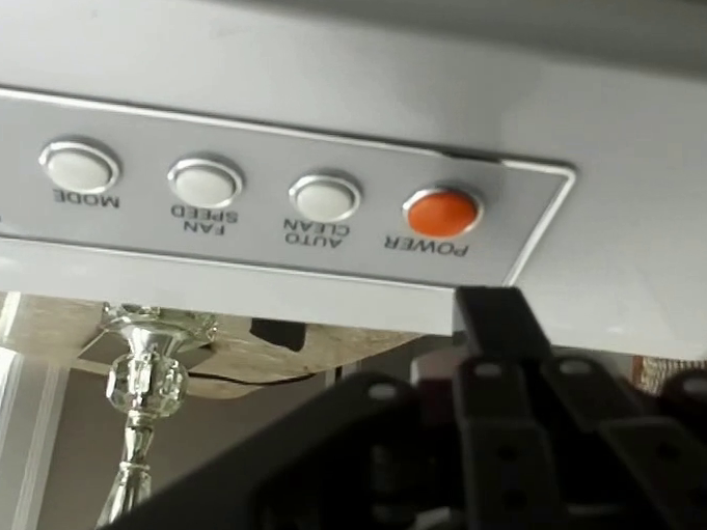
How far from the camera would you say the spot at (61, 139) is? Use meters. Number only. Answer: 0.15
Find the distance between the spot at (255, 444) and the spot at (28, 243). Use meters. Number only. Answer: 0.10
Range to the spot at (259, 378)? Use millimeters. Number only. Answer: 1126
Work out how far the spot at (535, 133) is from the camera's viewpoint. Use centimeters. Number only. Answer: 15
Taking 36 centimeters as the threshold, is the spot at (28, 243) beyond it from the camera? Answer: No
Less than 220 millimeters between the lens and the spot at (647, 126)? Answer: Yes
